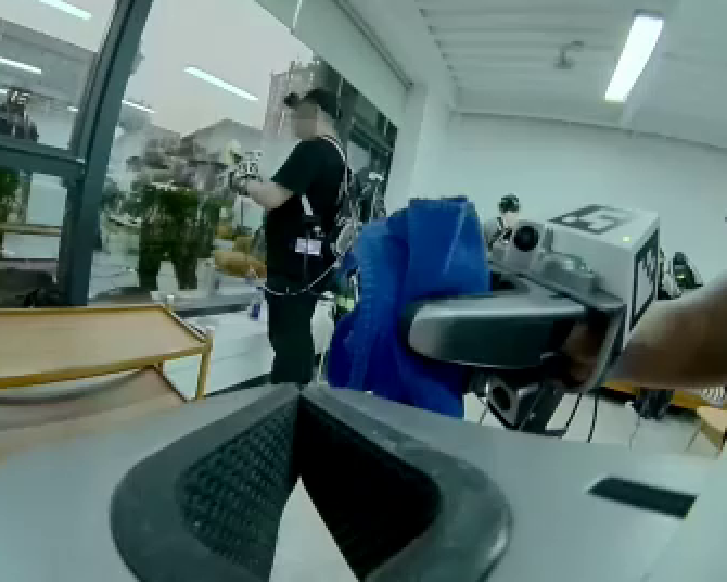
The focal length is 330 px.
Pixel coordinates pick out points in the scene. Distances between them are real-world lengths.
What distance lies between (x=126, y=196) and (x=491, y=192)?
339.1 centimetres

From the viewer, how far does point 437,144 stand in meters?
3.378

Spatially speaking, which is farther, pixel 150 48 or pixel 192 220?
pixel 192 220

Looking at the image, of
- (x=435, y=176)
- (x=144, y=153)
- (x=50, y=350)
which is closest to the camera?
(x=50, y=350)

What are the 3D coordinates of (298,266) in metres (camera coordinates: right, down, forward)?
(-0.251, -0.095, 1.263)

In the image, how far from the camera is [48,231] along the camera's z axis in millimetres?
888

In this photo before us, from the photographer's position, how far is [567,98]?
293.8 cm

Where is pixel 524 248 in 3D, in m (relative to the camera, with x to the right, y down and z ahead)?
(0.113, -0.027, 0.227)

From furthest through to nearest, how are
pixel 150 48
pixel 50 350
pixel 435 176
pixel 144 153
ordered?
pixel 435 176 → pixel 144 153 → pixel 150 48 → pixel 50 350

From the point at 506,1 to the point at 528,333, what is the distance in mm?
2842

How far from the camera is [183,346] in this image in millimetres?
760

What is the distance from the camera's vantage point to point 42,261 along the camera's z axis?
90.1 centimetres

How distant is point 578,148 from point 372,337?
401.7 centimetres

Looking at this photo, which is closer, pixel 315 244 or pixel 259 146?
pixel 315 244

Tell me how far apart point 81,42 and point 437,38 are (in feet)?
9.315

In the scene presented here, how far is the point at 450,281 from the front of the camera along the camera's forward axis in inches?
5.98

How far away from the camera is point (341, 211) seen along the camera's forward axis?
4.191ft

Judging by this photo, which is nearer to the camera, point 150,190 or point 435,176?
point 150,190

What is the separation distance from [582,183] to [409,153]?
1.878m

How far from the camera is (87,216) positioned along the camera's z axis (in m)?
0.920

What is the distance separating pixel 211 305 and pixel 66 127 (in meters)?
1.168

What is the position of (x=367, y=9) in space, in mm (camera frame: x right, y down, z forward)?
(126, -1982, 1852)

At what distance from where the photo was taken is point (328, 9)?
64.75 inches
